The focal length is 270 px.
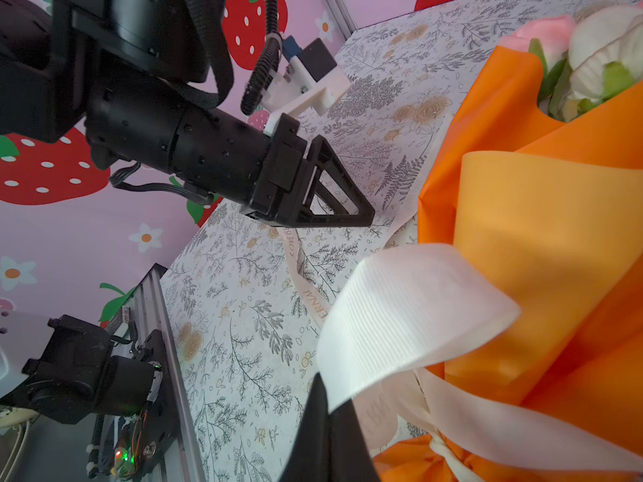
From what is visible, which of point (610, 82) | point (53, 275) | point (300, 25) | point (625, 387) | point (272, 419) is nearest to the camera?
point (625, 387)

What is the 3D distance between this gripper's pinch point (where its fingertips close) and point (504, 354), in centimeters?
7.7

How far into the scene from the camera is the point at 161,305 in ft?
1.73

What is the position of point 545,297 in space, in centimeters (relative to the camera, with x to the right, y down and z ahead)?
(8.9, 2.1, 10.4)

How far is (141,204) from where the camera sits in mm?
588

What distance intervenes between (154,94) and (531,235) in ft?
0.73

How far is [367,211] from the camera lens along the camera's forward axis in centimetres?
23.1

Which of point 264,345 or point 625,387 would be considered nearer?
point 625,387

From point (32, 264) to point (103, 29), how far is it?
23.33 inches

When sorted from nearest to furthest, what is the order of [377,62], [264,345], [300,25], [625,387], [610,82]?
[625,387] < [610,82] < [264,345] < [377,62] < [300,25]

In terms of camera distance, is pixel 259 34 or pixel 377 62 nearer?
pixel 377 62

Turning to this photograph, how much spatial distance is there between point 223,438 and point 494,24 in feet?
1.91

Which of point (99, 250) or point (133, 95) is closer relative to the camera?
point (133, 95)

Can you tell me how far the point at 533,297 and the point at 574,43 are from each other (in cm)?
18.4

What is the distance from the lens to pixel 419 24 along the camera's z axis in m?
0.48

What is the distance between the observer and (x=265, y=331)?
33.1 cm

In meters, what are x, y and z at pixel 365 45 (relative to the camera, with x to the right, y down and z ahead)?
(0.095, -0.394, 0.570)

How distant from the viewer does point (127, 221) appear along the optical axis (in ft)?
1.92

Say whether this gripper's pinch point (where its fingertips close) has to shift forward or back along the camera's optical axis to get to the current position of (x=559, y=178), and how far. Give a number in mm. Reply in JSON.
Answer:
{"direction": "forward", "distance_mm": 19}

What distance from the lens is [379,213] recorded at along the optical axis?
312 millimetres

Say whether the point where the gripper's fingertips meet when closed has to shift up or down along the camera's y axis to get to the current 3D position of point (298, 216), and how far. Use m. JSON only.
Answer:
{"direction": "up", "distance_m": 0.065}

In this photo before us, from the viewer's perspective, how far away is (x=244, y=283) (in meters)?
0.40

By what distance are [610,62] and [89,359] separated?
20.80 inches

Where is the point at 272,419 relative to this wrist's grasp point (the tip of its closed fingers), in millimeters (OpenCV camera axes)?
(-49, 113, 171)

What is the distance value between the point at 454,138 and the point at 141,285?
2.263ft

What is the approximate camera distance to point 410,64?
0.43m

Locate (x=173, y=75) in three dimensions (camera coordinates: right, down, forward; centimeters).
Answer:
(-8.8, -9.2, 16.2)
